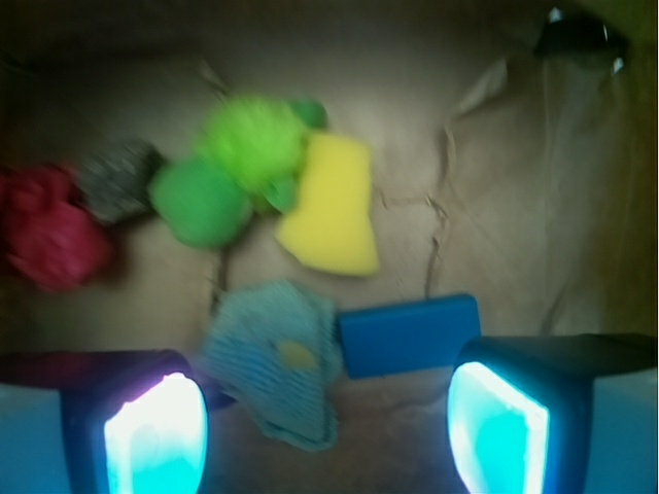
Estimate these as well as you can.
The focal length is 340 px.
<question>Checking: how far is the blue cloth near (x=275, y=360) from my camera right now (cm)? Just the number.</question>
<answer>12.1</answer>
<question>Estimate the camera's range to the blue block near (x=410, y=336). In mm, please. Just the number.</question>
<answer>149</answer>
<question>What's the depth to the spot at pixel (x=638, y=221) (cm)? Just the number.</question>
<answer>12.7</answer>
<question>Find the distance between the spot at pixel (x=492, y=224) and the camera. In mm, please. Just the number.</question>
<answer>158</answer>
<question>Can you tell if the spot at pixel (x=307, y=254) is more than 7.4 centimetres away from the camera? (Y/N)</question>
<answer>Y</answer>
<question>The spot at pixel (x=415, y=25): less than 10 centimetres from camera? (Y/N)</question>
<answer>N</answer>
